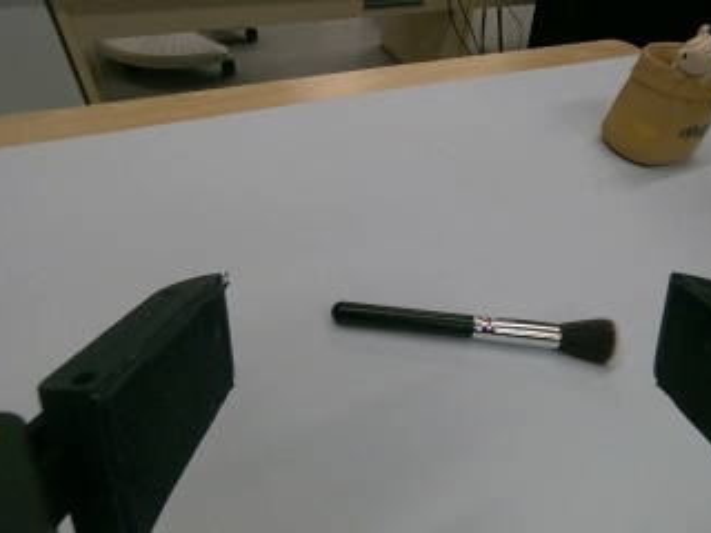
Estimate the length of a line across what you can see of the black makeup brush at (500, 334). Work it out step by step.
Physical size ≈ 14.3 cm
Endpoints: (338, 323), (615, 342)
Apparent size = sqrt((615 - 338)^2 + (342 - 323)^2) = 278 px
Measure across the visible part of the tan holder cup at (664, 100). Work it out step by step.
Physical size ≈ 7.3 cm
Endpoints: (628, 80), (710, 125)
Apparent size = sqrt((710 - 628)^2 + (125 - 80)^2) = 94 px
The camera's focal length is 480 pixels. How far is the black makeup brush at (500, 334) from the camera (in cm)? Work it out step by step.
Distance from the camera = focal length * physical size / apparent size = 480 * 14.3 / 278 = 24.7 cm
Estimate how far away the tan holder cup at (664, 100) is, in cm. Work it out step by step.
Distance from the camera = focal length * physical size / apparent size = 480 * 7.3 / 94 = 37.3 cm
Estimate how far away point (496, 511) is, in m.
0.193
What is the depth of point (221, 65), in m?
1.760
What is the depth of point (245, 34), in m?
1.973
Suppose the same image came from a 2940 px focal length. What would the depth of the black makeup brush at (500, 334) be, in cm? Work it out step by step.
Distance from the camera = focal length * physical size / apparent size = 2940 * 14.3 / 278 = 151.2 cm
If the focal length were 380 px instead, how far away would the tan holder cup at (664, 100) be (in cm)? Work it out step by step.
Distance from the camera = focal length * physical size / apparent size = 380 * 7.3 / 94 = 29.5 cm
